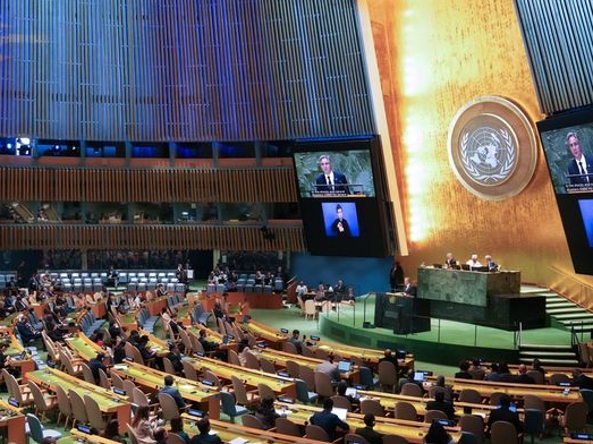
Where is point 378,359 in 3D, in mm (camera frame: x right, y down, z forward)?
(1582, 2670, 13661)

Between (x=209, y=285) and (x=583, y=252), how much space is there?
14.6m

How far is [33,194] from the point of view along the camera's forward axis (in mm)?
28595

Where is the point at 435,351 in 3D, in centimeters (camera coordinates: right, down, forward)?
(312, 291, 1581)

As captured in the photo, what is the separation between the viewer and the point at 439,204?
22728 mm

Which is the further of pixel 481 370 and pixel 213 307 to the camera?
pixel 213 307

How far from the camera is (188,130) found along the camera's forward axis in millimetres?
28708

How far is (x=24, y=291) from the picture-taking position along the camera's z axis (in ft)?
76.9

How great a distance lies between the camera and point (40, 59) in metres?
27.8

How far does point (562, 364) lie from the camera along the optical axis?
47.9ft

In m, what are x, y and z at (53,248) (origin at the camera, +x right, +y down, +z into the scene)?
(-10.18, 1.12, 29.58)

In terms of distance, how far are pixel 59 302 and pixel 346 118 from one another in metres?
11.5

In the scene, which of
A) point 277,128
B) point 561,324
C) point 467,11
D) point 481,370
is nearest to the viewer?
point 481,370

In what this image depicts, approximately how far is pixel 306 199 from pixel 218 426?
1565 centimetres

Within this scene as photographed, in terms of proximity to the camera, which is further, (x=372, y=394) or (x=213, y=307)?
(x=213, y=307)

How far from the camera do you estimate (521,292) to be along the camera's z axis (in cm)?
1840

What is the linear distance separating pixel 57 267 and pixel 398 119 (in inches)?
638

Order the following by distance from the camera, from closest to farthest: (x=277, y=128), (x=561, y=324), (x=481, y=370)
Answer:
(x=481, y=370) → (x=561, y=324) → (x=277, y=128)

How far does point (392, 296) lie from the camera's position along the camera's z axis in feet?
58.0

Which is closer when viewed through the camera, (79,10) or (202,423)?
(202,423)

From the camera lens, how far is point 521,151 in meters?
19.2

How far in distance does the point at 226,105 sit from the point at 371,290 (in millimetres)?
9279

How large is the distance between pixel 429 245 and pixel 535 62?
317 inches
